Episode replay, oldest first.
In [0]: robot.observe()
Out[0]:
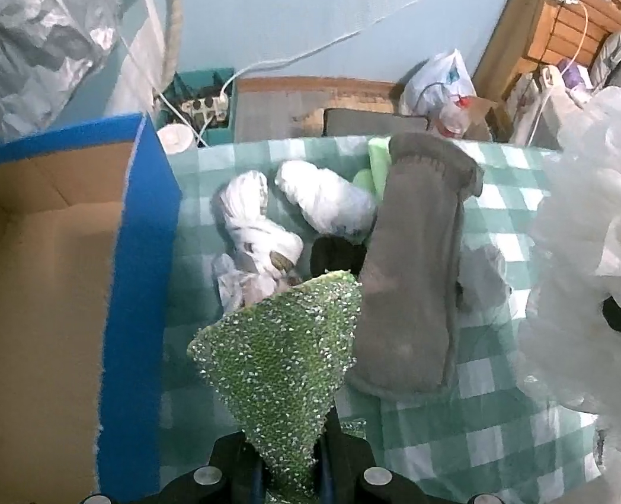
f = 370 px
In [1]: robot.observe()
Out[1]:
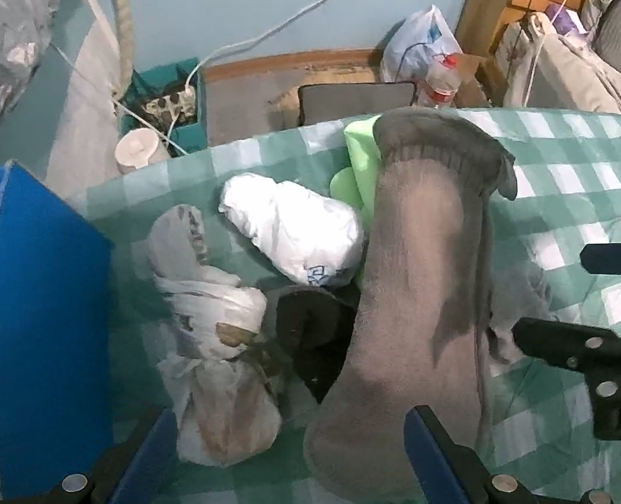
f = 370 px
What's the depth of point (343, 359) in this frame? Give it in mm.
about 172 millimeters
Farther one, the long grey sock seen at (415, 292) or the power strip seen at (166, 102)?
the power strip
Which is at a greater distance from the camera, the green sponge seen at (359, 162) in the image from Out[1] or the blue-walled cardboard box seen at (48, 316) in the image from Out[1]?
the green sponge
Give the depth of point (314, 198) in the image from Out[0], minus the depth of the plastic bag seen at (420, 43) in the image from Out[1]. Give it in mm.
-704 millimeters
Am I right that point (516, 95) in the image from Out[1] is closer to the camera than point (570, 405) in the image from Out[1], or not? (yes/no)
no
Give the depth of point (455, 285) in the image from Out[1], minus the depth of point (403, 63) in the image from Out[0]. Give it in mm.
-1082 millimeters
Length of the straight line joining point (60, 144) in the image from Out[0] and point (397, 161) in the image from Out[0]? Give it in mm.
about 271 millimeters
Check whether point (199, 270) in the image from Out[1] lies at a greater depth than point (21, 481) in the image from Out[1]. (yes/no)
yes
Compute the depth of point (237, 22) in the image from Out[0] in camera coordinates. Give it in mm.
about 1047 millimeters
